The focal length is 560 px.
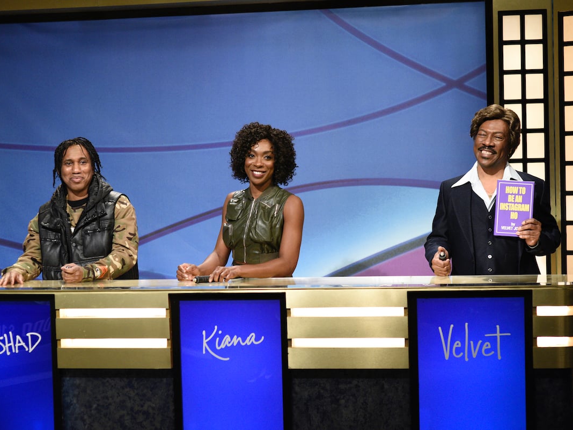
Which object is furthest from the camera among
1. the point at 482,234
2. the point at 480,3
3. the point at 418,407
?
the point at 480,3

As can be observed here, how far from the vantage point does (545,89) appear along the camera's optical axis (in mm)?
4201

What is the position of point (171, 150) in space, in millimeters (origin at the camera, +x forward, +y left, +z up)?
(5034, 1039, 584)

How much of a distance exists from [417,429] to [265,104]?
11.5 feet

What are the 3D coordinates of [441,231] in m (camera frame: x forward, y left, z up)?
(2.71, -0.75, -0.08)

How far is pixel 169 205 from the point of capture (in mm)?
5053

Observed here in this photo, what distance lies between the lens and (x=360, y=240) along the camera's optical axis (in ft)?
15.9

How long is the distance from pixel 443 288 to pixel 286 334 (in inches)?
23.5

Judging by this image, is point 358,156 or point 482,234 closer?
point 482,234

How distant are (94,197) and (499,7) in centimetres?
340

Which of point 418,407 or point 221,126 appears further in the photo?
point 221,126

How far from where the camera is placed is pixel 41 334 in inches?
85.7

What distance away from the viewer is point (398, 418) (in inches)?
80.8

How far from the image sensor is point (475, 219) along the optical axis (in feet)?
8.65

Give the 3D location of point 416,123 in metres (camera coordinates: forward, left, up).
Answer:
(4.78, -1.12, 0.78)

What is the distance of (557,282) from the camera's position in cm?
198

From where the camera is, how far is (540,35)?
422 cm

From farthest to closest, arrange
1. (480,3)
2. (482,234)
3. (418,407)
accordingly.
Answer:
(480,3) → (482,234) → (418,407)

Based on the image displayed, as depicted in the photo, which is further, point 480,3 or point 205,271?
point 480,3

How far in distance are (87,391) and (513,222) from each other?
1927 millimetres

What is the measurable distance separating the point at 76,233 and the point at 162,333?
876 mm

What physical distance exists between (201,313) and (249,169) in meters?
1.00

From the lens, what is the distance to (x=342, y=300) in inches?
79.9
